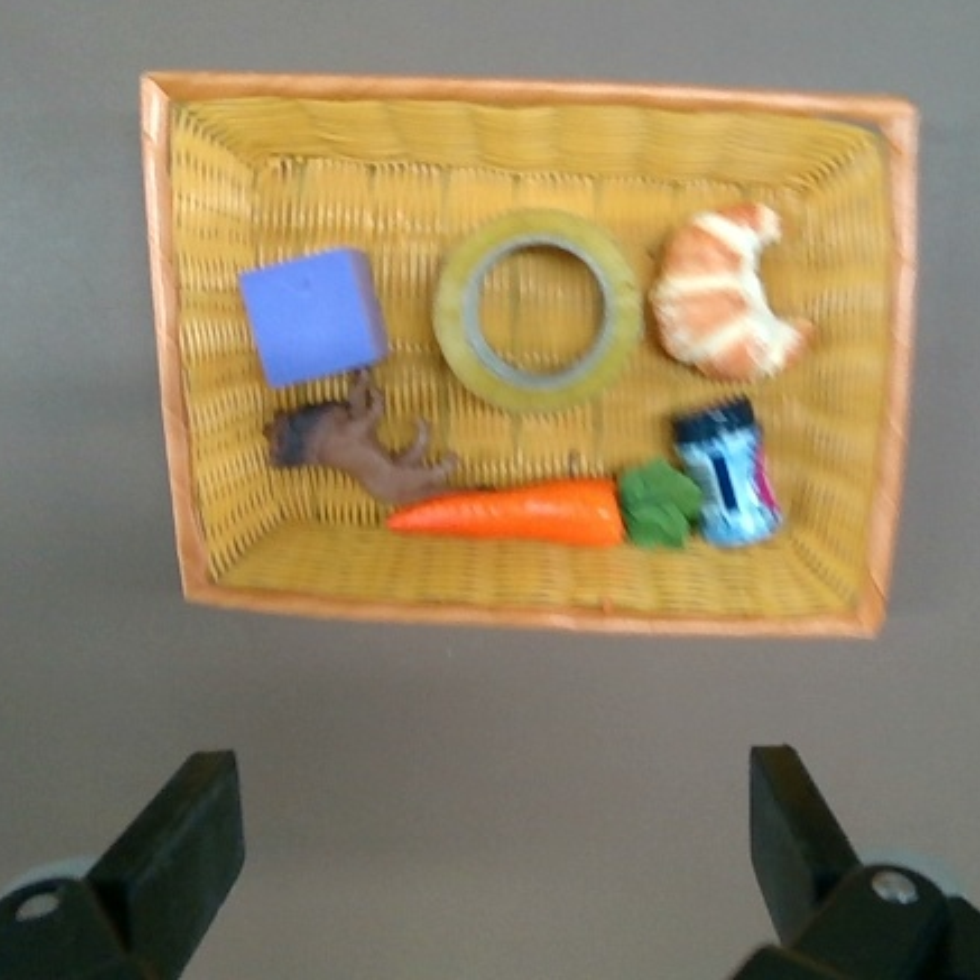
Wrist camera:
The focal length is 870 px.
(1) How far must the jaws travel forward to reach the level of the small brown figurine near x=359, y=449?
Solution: 336 mm ahead.
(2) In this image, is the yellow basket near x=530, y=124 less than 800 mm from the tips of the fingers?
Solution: Yes.
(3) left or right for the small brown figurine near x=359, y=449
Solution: left
